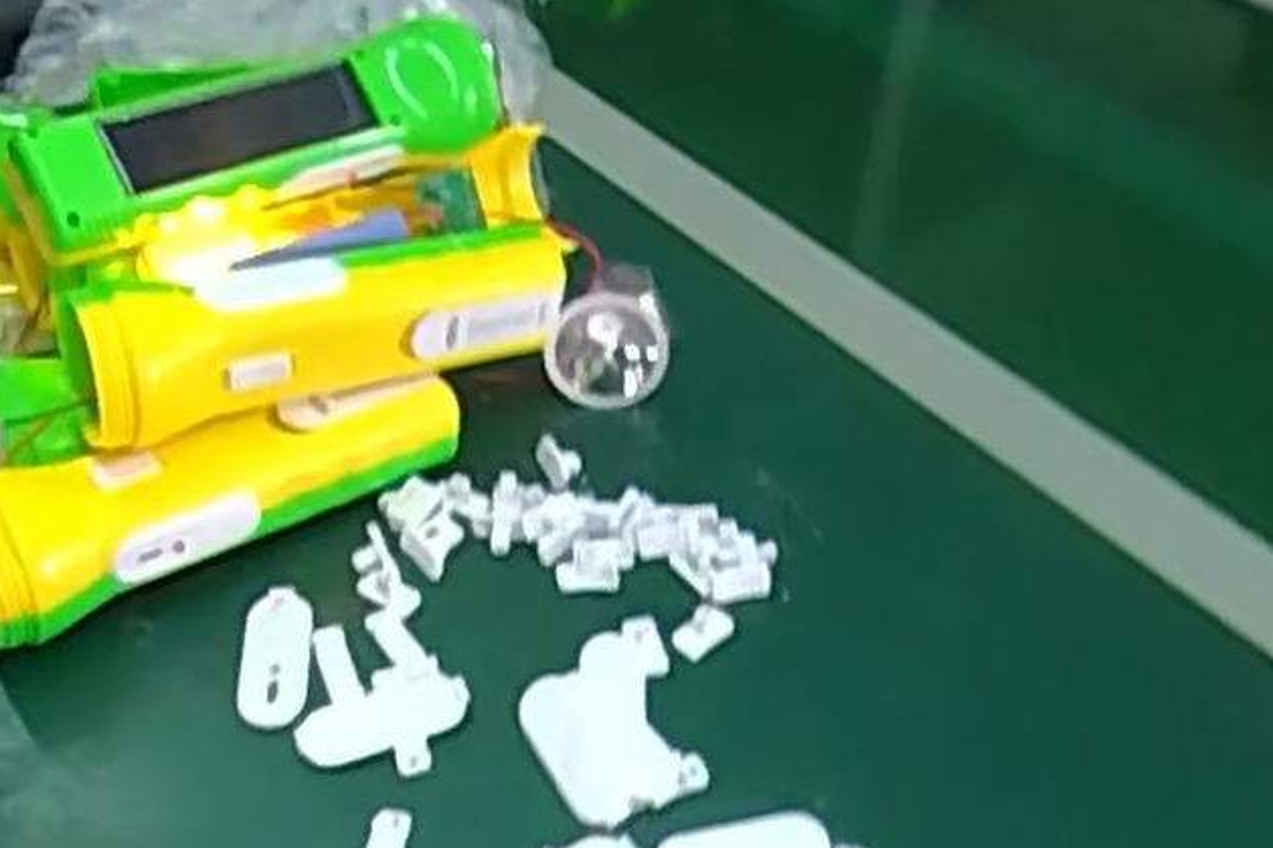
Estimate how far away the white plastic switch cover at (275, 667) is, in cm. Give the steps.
Endpoints: (285, 586), (267, 732)
Physical span ≈ 4.4 cm
Span in the image = √((285 - 267)² + (732 - 586)²) = 147 px
Focal length ≈ 1480 px
Depth = focal length × physical span / span in the image = 1480 × 4.4 / 147 = 44.3 cm
